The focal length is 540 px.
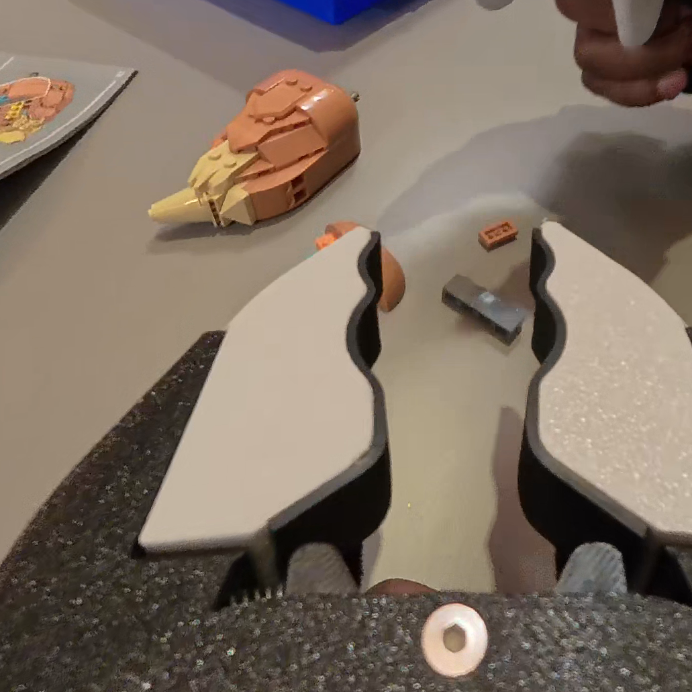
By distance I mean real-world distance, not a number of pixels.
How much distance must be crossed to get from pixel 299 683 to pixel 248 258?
0.626 ft

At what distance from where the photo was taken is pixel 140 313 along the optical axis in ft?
0.72

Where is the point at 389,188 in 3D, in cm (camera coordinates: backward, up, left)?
(-24.4, 7.4, -2.2)

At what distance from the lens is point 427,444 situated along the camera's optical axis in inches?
7.17

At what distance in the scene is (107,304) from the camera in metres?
0.22

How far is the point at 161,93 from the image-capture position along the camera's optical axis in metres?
0.29

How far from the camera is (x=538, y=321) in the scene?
9.8 cm

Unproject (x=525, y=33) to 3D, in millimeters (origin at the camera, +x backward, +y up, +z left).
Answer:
(-310, 204, -116)

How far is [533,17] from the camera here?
0.32 m

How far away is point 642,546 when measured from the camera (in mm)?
60

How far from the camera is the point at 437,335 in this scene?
0.20 m

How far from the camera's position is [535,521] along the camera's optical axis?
7.7 centimetres

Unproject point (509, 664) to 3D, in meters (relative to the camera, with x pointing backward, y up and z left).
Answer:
(-0.050, -0.028, -0.015)
